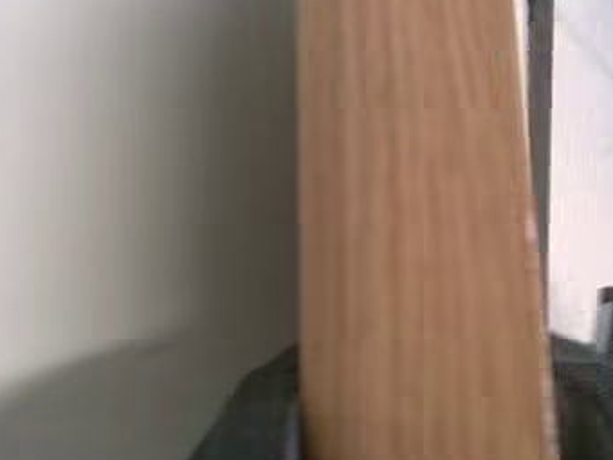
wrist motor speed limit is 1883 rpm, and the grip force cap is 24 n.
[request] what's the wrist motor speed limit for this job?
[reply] 1883 rpm
[request] In terms of depth, which comes first from the camera: the spot at pixel (27, 47) or the spot at pixel (399, 239)? Reply in plain English.
[reply] The spot at pixel (399, 239) is closest.
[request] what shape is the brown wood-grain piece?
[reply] a long, straight-sided strip
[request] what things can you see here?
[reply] a wood-grain board, a pale grey surface behind it, and some blurry dark shapes near the bottom.
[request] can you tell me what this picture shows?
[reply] it's a blurry close-up of a brown wood-grain board running top to bottom, with a pale, shadowed surface on the left and dark shapes at the bottom.
